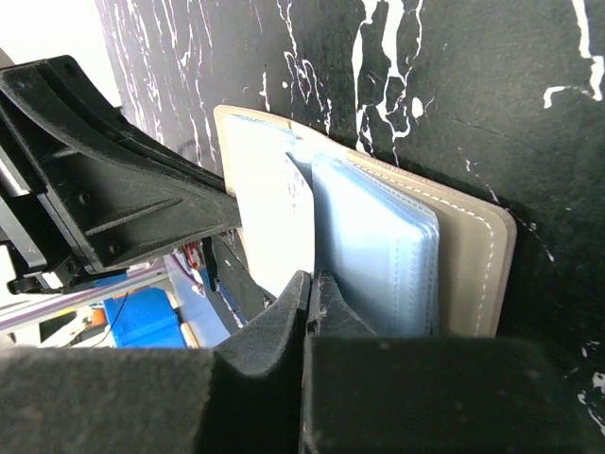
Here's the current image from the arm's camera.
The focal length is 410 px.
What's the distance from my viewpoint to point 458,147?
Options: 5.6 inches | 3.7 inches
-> 3.7 inches
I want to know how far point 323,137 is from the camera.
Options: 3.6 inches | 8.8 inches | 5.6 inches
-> 5.6 inches
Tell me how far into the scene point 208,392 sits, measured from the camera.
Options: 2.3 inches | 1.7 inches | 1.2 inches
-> 1.7 inches
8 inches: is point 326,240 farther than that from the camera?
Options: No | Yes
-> No
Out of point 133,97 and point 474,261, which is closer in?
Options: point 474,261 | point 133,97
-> point 474,261
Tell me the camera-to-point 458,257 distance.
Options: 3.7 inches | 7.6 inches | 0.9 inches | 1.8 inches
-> 3.7 inches
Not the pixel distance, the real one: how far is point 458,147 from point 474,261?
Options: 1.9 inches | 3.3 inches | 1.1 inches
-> 1.1 inches
